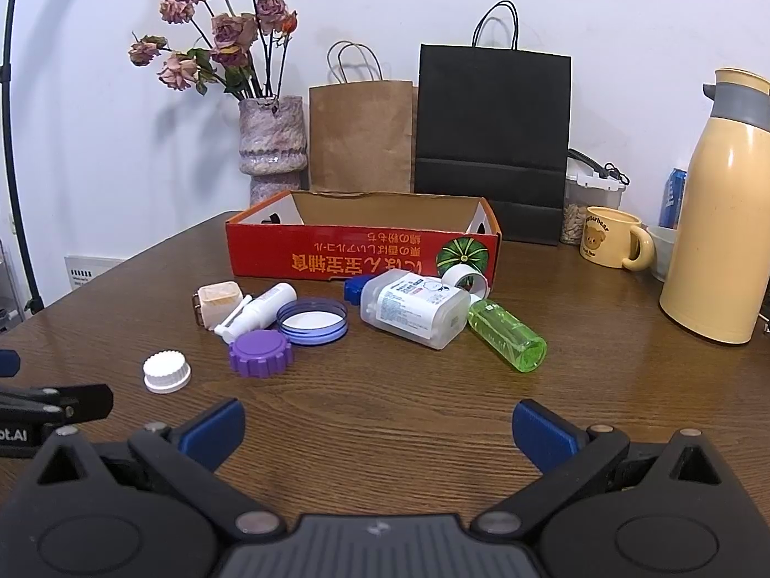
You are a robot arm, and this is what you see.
Query: Using the camera axes x right, y up, z forward, what are the x, y, z coordinates of the green bottle in centimetres?
Result: 9.8, -1.4, 35.7
Query: What is the 3D position of the blue-rimmed lid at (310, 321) relative to the camera, given as x, y, z in centimetres with axes x right, y up, z forward?
Result: -6.9, -1.5, 39.9
